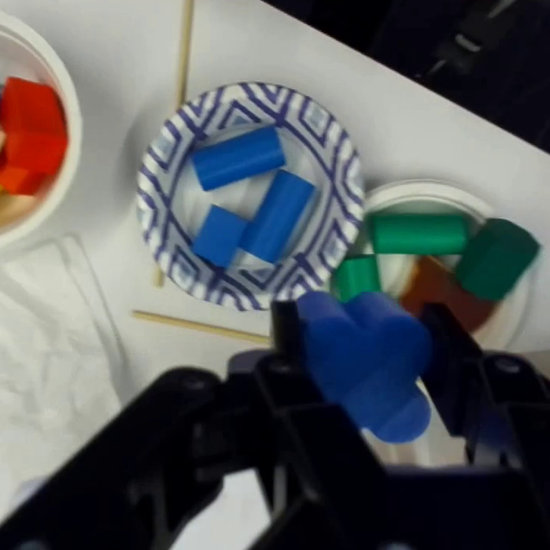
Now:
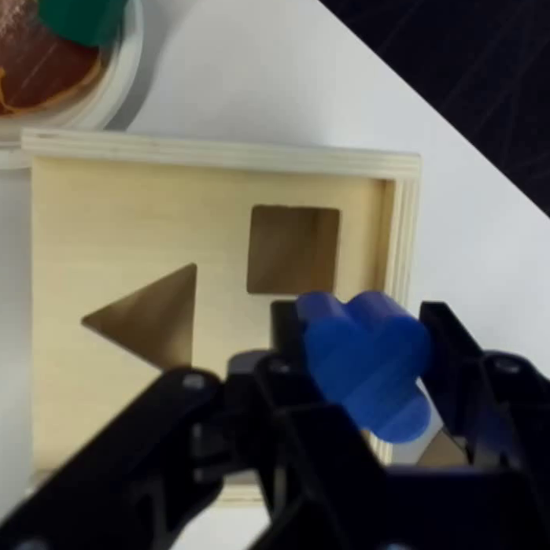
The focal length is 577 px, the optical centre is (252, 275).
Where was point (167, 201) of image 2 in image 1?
out of view
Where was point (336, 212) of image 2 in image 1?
out of view
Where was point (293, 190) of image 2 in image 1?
out of view
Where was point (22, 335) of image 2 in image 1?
hidden
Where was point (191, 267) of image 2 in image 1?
out of view
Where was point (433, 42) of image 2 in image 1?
out of view
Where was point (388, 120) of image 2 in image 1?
out of view
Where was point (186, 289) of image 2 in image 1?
out of view
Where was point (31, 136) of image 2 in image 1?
out of view
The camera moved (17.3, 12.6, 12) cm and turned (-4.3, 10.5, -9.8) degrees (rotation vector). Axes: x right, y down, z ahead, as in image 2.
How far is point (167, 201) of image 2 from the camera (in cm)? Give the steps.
Same point in image 1: out of view, so can't triangulate
Estimated depth: about 20.6 cm
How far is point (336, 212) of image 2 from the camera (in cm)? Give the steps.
Same point in image 1: out of view, so can't triangulate
Estimated depth: about 21.7 cm
